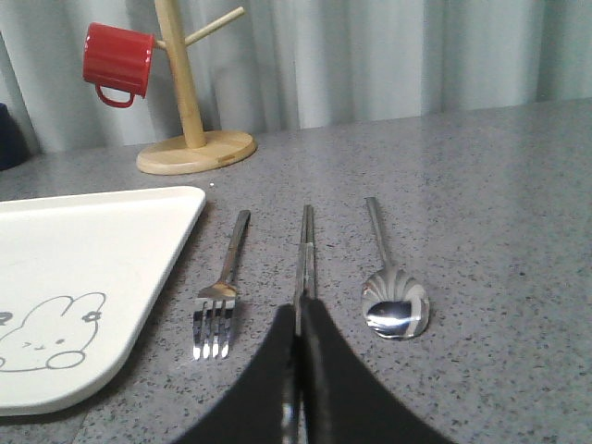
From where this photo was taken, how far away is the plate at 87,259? approximately 35.3 cm
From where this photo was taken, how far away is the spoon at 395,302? approximately 25.3 cm
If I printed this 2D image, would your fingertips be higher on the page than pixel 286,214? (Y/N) N
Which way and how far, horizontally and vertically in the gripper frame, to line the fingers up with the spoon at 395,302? right 5.3 cm; down 6.5 cm
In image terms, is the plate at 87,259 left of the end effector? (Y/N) Y
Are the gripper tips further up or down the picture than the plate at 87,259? down
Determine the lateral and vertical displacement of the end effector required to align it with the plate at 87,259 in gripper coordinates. left 16.3 cm; down 8.8 cm
